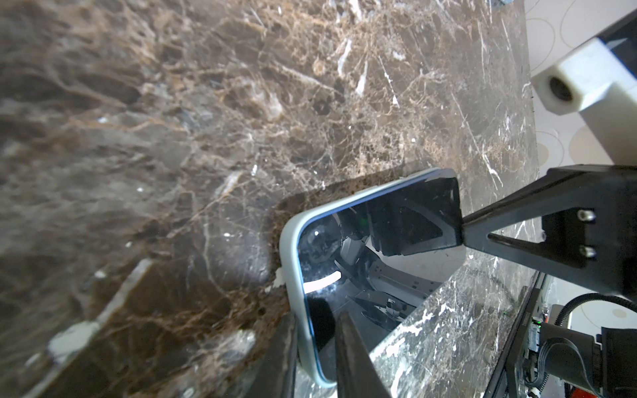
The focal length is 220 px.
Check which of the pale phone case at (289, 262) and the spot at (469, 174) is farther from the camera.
the spot at (469, 174)

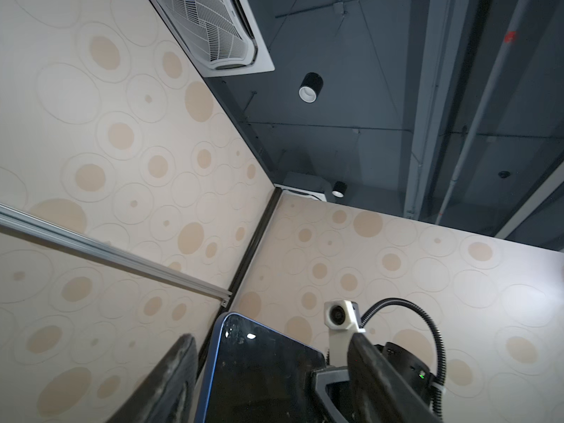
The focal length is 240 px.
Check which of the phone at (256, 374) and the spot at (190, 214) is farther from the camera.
the spot at (190, 214)

